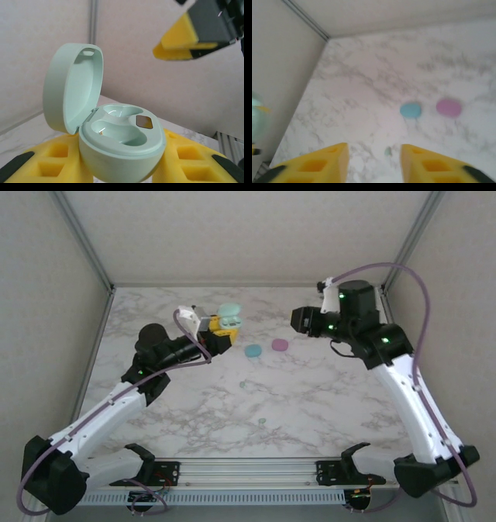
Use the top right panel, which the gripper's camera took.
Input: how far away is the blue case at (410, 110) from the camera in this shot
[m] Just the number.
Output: 0.430
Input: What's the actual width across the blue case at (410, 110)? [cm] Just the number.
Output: 6.1
